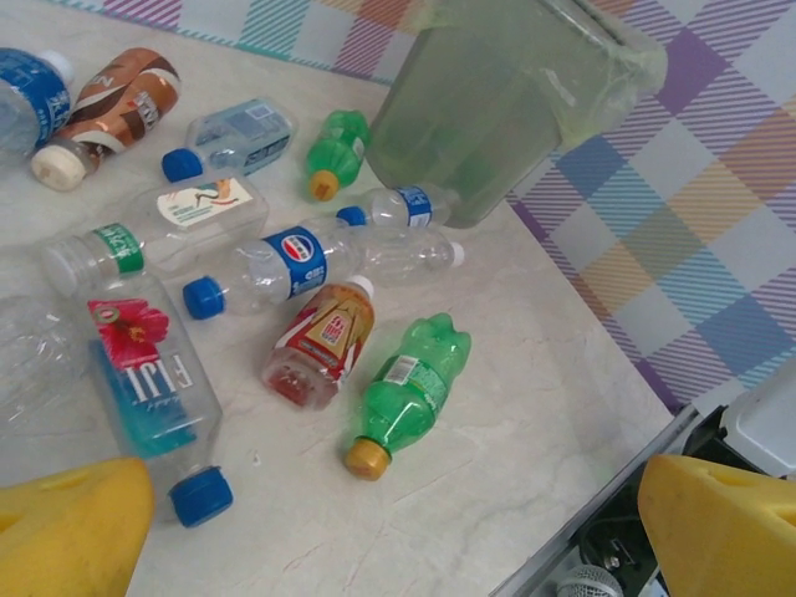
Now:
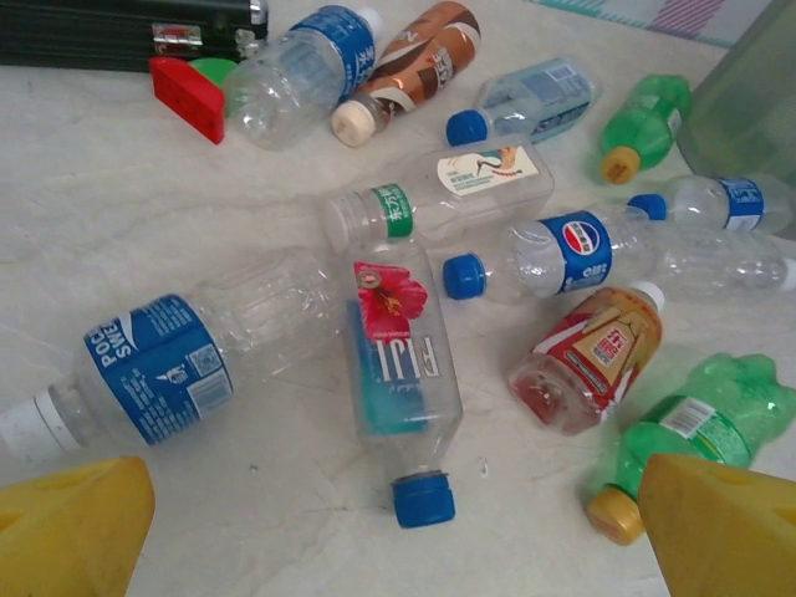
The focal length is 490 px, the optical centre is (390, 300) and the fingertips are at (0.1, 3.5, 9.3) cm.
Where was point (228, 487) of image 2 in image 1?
out of view
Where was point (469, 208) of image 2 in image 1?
[196, 236]
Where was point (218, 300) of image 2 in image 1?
out of view
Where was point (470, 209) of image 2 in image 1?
[197, 237]
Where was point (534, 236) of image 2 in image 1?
[259, 253]
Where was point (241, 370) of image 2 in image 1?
out of view
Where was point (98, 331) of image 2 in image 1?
out of view
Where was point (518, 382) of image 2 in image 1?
[270, 378]
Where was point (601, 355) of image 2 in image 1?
[328, 337]
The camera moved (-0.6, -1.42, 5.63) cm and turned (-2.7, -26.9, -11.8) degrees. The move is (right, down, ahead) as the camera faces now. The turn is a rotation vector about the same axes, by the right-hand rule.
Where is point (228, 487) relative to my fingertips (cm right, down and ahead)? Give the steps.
In image 1: out of view, so can't triangulate
Depth ≈ 25.5 cm
Right of the camera = (x - centre x) * depth / focal length = (228 - 390) * 25.5 / 490 = -8.4 cm
Down from the camera = (y - centre y) * depth / focal length = (487 - 300) * 25.5 / 490 = 9.7 cm
Offset = (right, down, depth) - fingertips = (-8.4, 9.7, 25.5) - (0.1, 3.5, 9.3) = (-8.5, 6.2, 16.2) cm
Would closing now pinch that exact spot? no
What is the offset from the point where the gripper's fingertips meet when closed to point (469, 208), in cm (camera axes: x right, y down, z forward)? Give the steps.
In image 1: (196, 236)
Lens distortion: small, but the shift is too small to rely on once the turn is undone
Depth ≈ 32.7 cm
Right of the camera = (x - centre x) * depth / focal length = (469 - 390) * 32.7 / 490 = 5.3 cm
Down from the camera = (y - centre y) * depth / focal length = (208 - 300) * 32.7 / 490 = -6.1 cm
Offset = (right, down, depth) - fingertips = (5.3, -6.1, 32.7) - (0.1, 3.5, 9.3) = (5.2, -9.6, 23.4) cm
Would closing now pinch that exact spot? no
